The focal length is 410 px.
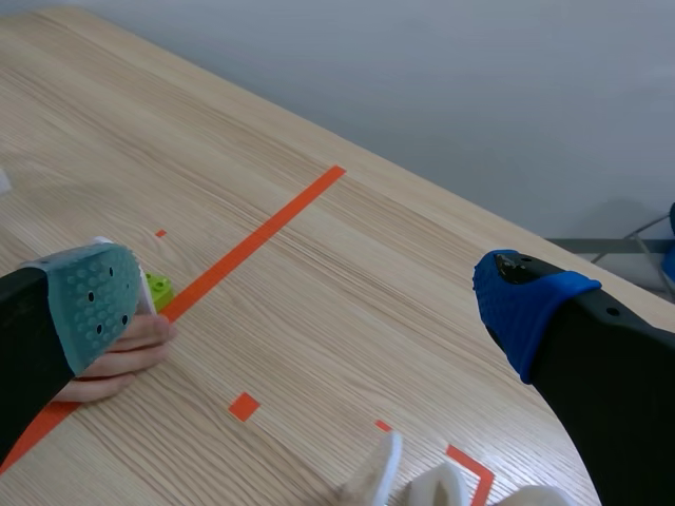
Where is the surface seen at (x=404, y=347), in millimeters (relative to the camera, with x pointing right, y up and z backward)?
(59, -95, -408)

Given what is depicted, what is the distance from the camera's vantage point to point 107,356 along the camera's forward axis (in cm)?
32.5

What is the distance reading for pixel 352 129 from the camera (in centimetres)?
108.0

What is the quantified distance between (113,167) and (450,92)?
2.646 ft

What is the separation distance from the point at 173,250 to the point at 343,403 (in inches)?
9.41

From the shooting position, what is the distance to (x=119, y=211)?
464mm

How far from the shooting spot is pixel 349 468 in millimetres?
329

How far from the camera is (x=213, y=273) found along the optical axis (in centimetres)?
42.9

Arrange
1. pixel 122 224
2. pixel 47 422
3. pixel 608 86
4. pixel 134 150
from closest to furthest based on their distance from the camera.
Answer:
pixel 47 422 → pixel 122 224 → pixel 134 150 → pixel 608 86

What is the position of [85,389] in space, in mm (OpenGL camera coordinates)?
(-201, -108, -318)

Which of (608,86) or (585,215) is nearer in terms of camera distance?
(608,86)

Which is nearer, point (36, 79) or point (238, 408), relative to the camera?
point (238, 408)

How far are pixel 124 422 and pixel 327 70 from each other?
84.5 cm

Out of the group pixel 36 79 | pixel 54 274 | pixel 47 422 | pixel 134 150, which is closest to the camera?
pixel 54 274

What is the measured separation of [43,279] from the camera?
0.269 feet

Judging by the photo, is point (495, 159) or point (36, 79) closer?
point (36, 79)

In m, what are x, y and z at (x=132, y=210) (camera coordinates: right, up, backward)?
(-0.241, 0.046, -0.467)

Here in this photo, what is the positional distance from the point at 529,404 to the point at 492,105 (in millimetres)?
878

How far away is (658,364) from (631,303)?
520mm

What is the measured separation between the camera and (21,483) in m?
0.289

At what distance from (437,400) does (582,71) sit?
998 mm

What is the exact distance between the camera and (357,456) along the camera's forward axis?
33.6 cm

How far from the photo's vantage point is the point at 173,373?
35.5 cm
